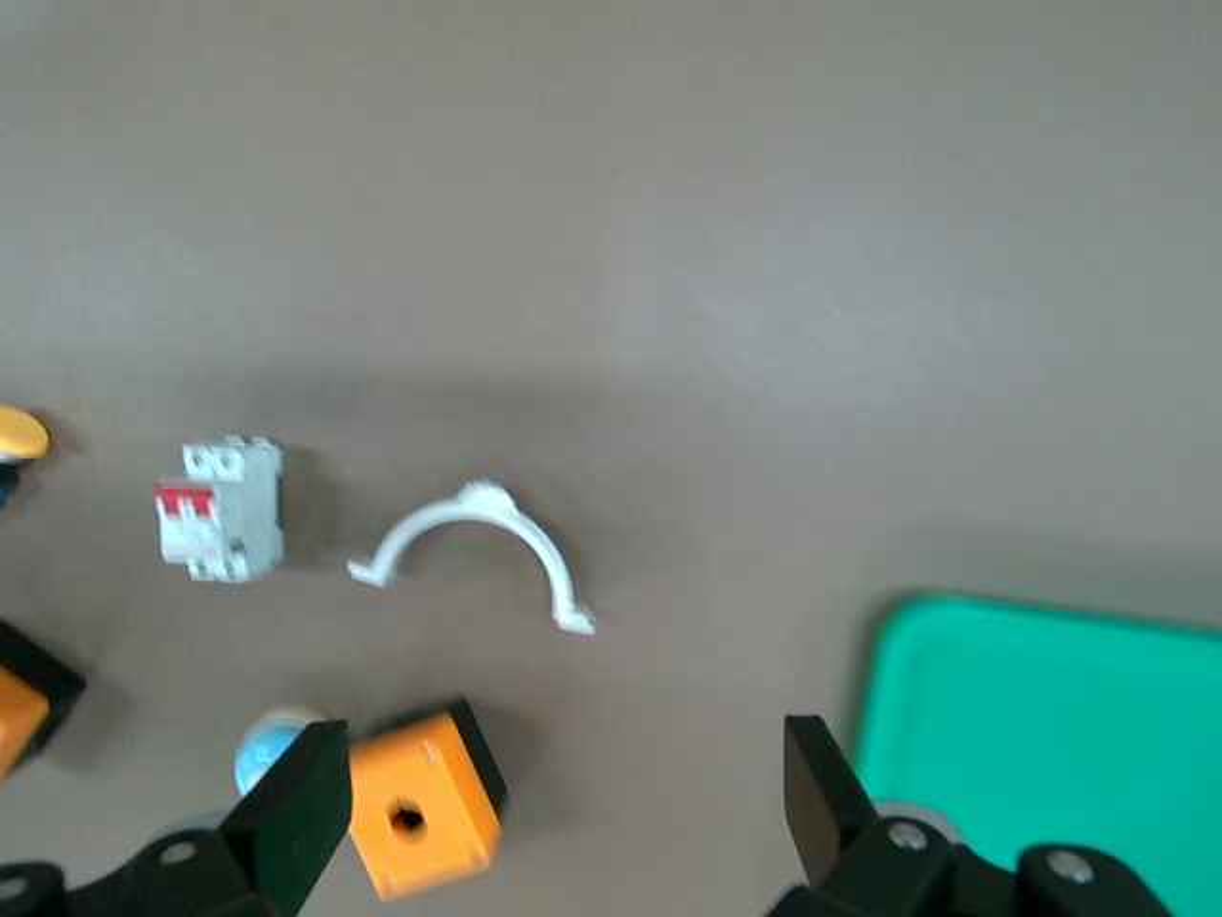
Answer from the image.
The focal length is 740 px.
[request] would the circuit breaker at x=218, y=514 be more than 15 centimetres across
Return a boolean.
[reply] false
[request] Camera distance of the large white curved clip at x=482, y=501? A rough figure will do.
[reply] 44 centimetres
